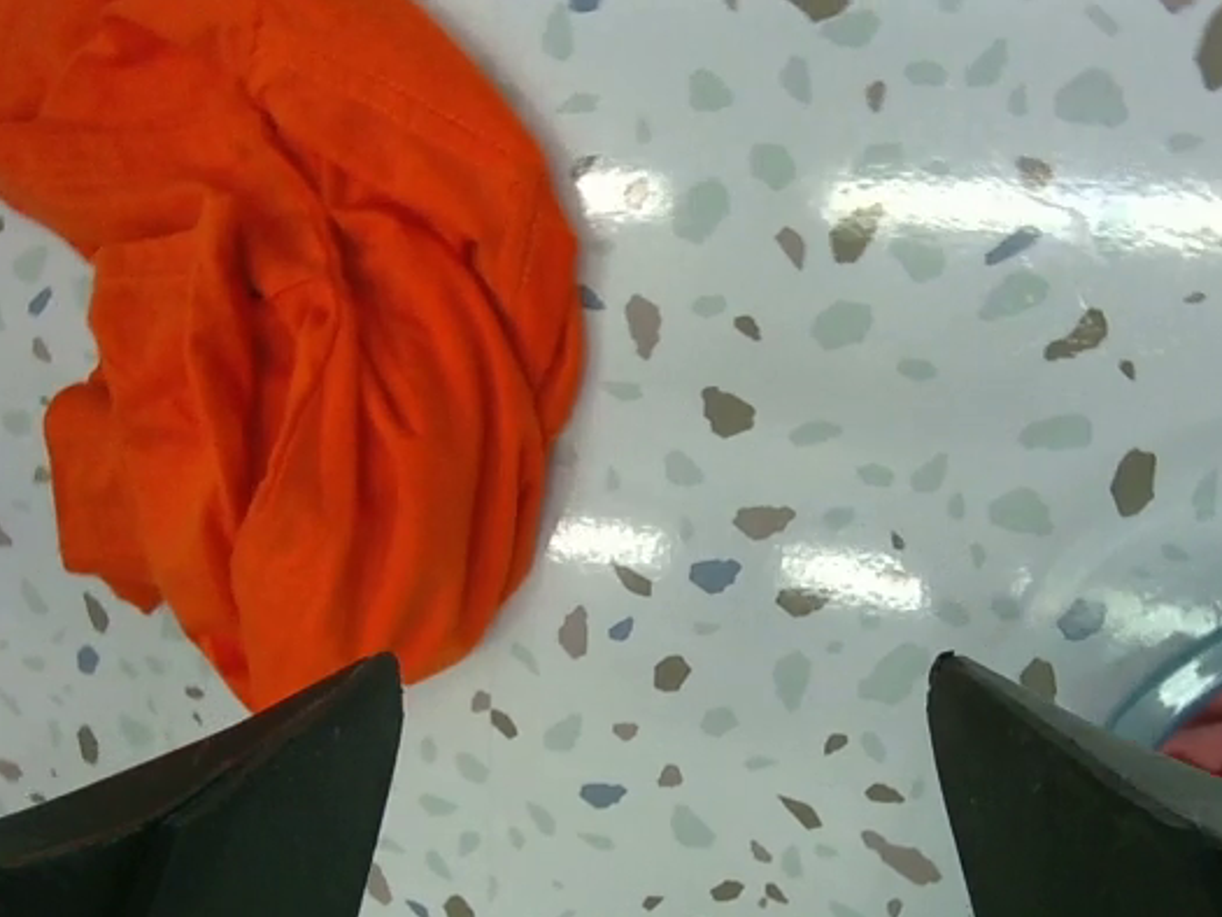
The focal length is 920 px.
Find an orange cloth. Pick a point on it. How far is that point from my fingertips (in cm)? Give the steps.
Where the fingertips would meet: pixel (661, 678), depth ≈ 14.9 cm
Orange cloth: pixel (317, 222), depth ≈ 29.1 cm
Forward = object depth − fingertip depth = 29.1 − 14.9 = 14.2 cm
Right of the fingertips ≈ -11.1 cm
Down from the fingertips ≈ -12.8 cm
Straight-line distance = √(forward² + right² + down²) = √(14.2² + (-11.1)² + (-12.8)²) = 22.1 cm
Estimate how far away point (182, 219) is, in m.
0.313
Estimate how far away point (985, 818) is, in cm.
12.2
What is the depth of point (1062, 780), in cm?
9.9
